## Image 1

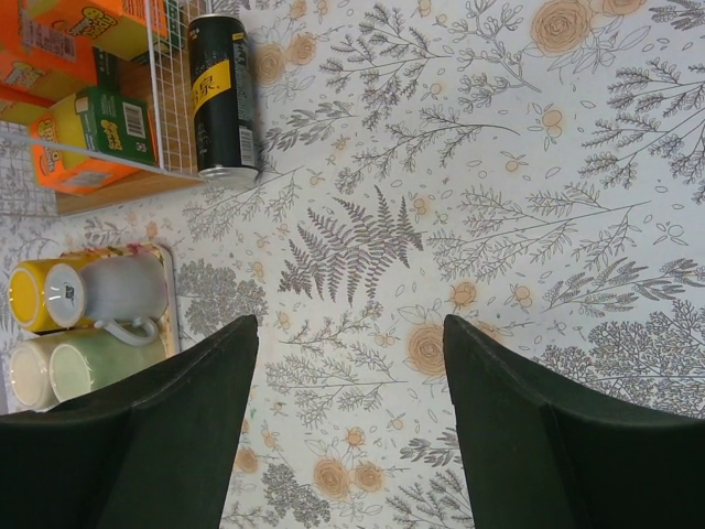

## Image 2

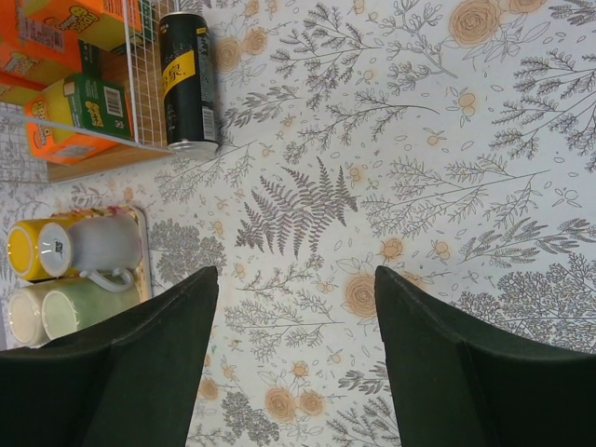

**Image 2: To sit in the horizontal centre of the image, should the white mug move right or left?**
Right.

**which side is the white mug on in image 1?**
Left.

